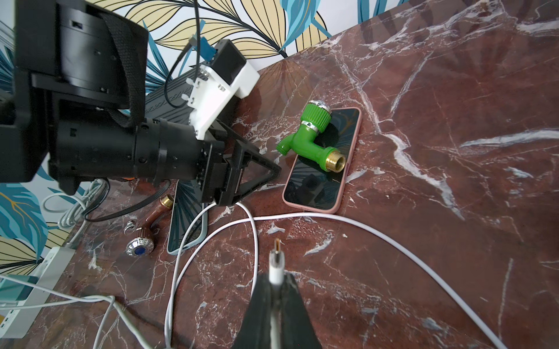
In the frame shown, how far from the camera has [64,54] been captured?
0.133 meters

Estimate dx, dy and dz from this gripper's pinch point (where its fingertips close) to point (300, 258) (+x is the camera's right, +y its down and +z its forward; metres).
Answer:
(0.028, 0.039, 0.121)

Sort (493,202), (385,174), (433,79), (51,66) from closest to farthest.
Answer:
(51,66)
(493,202)
(385,174)
(433,79)

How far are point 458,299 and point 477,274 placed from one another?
2.4 cm

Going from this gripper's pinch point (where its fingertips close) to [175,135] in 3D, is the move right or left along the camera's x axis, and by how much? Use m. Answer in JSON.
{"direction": "left", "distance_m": 0.098}

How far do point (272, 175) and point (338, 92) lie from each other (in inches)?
7.24

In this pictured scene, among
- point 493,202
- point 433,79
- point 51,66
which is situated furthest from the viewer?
point 433,79

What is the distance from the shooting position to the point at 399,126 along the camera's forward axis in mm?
243

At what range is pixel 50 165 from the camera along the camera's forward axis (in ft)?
0.517

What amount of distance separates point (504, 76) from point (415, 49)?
0.118 meters

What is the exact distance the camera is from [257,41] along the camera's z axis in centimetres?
48.0

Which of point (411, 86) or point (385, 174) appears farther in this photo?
point (411, 86)

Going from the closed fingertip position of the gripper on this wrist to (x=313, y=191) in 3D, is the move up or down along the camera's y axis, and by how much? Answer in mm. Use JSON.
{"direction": "up", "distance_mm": 28}

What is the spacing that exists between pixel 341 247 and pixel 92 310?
1.399ft

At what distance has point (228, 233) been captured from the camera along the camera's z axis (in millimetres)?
282

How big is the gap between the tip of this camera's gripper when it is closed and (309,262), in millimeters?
126

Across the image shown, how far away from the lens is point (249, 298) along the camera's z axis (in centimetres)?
21.9

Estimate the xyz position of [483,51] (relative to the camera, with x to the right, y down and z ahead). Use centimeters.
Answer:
(25.8, -13.8, 24.1)

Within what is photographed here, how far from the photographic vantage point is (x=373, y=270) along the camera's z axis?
0.590 ft

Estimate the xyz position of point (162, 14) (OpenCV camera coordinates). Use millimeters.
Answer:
(-263, -346, 460)

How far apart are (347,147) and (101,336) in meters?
0.442

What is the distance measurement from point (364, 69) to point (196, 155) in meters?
0.299

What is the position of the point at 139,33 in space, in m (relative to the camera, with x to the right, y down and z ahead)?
(-0.104, -0.099, 0.150)

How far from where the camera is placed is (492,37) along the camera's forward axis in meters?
0.246

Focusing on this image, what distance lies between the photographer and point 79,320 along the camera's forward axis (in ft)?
1.101

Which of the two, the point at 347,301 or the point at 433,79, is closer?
the point at 347,301
